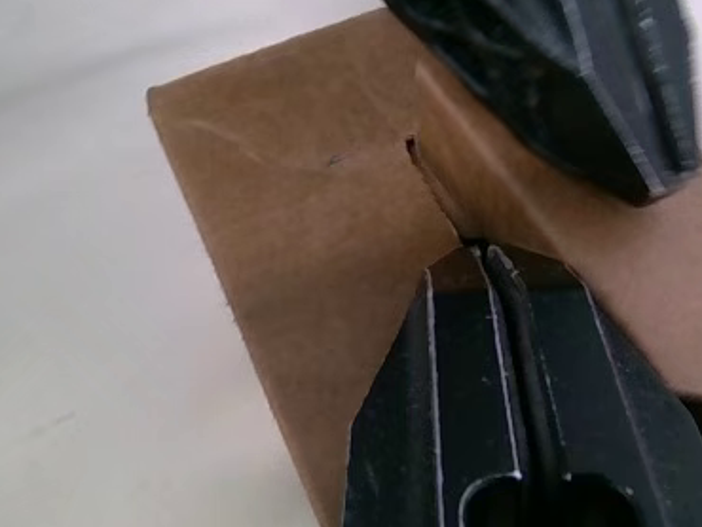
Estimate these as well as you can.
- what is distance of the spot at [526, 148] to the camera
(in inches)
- 3.7 inches or so.
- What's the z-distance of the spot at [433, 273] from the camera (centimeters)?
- Depth: 9.2 centimeters.
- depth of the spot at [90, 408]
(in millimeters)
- Around 160 millimeters.
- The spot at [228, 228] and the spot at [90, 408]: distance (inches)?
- Somewhere around 2.7 inches.
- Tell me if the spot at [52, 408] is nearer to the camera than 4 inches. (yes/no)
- No
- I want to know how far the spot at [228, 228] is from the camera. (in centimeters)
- I'd estimate 11.5 centimeters.
